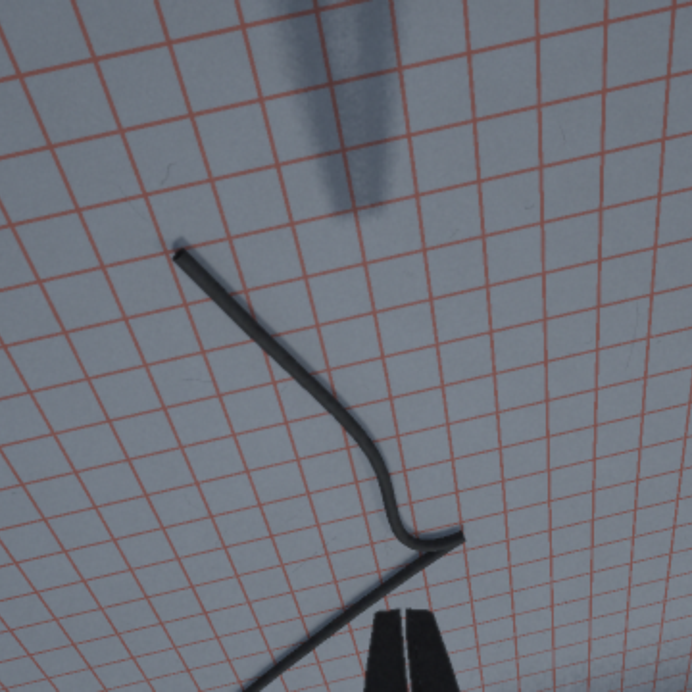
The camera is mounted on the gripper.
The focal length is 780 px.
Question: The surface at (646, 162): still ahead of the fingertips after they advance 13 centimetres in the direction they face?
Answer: No

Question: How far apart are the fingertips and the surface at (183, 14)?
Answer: I estimate 10.5 centimetres.

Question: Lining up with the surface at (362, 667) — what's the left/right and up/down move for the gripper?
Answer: The move is 0.5 centimetres left and 9.8 centimetres down.

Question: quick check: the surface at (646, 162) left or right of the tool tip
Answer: I'm going with right.

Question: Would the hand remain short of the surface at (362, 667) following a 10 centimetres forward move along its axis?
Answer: No

